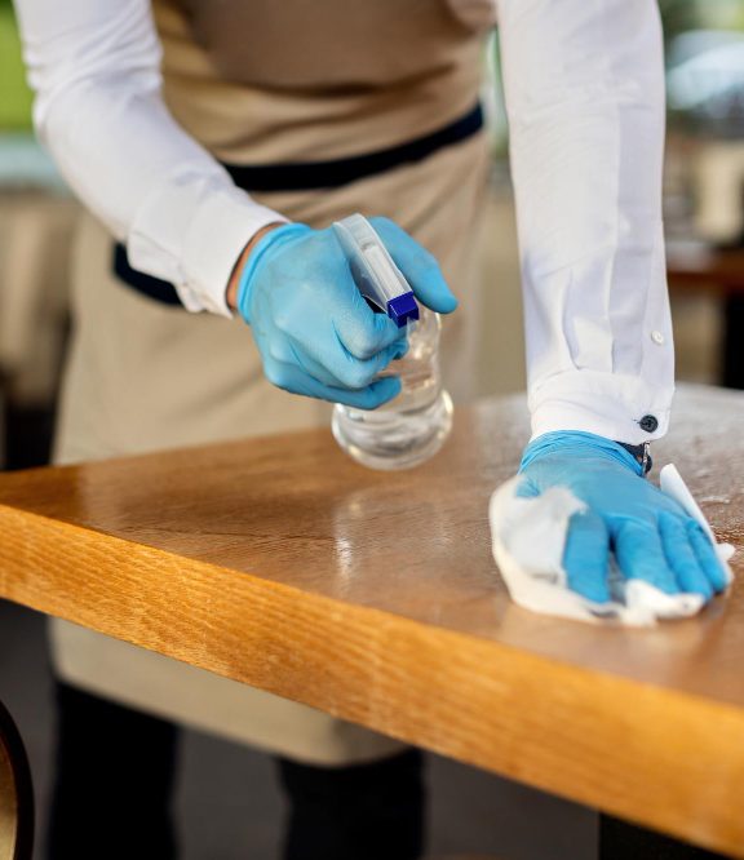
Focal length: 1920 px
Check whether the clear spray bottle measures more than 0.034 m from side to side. yes
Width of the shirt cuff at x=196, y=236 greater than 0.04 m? yes
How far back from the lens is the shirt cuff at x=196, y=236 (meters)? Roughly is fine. about 1.4 m
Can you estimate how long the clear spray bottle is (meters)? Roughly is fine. about 0.2 m
